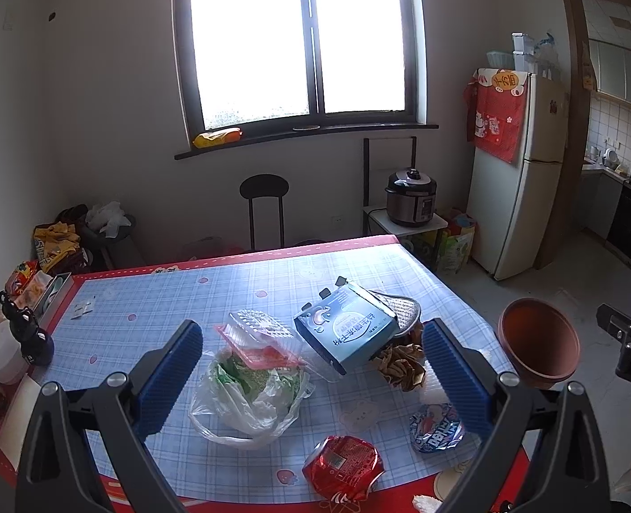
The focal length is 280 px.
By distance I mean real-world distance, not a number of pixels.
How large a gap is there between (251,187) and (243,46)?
814 millimetres

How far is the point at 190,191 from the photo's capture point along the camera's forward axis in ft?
4.448

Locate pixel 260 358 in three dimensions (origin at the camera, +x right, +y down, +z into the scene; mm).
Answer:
(-87, 162, 411)

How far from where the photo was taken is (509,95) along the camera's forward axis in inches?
42.21

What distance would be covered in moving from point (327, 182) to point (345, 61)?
75.6 centimetres

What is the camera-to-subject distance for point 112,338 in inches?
20.57

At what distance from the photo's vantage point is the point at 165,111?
1.100 meters

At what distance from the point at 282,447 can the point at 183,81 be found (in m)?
1.565

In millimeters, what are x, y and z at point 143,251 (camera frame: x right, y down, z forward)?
(-1043, -20, 1437)

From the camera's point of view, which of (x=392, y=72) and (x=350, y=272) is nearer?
(x=350, y=272)

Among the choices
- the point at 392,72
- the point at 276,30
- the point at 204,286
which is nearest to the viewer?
the point at 204,286

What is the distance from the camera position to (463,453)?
11.50 inches

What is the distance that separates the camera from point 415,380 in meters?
0.366

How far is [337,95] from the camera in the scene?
1433 millimetres

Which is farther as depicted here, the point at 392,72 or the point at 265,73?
the point at 392,72

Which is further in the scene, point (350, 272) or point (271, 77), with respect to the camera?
point (271, 77)

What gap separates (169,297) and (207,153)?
91.5 centimetres

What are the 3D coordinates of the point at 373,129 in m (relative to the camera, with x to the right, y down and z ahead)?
(0.334, -0.730, 1.448)

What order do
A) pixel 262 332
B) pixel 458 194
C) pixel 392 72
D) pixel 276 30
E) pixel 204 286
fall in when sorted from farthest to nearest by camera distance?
pixel 458 194 → pixel 392 72 → pixel 276 30 → pixel 204 286 → pixel 262 332

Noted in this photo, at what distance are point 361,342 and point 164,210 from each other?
1.376 metres

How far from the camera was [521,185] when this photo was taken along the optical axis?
1214mm

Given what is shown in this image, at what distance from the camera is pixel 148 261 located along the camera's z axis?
1479mm

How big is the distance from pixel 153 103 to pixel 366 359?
144.2 cm
